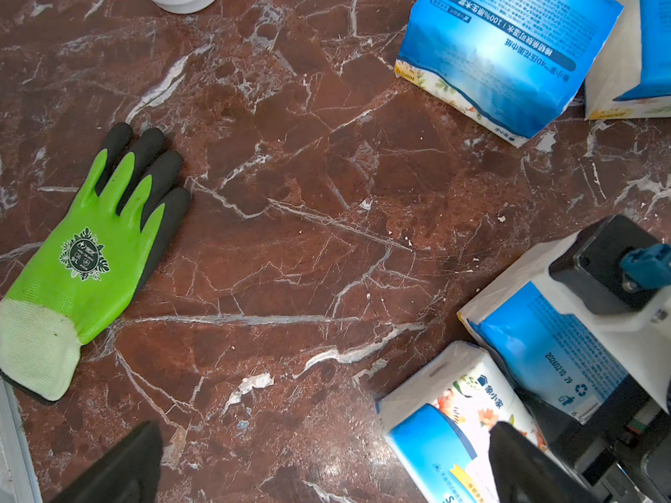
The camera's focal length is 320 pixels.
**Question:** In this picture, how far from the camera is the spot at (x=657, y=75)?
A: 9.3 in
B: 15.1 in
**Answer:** A

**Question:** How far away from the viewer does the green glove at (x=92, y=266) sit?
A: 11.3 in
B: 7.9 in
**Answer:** A

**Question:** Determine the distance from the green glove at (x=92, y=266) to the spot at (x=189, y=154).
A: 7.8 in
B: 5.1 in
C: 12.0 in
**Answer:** B

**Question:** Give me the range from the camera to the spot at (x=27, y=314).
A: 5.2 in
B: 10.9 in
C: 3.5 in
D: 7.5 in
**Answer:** B

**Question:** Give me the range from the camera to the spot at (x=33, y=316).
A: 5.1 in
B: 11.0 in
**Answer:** B

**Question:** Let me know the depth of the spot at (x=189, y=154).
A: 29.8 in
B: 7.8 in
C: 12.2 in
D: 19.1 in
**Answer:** C

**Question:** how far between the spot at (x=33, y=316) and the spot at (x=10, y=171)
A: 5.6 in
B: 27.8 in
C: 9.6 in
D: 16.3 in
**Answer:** A

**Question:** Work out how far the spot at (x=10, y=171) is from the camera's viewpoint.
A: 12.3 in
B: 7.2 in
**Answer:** A

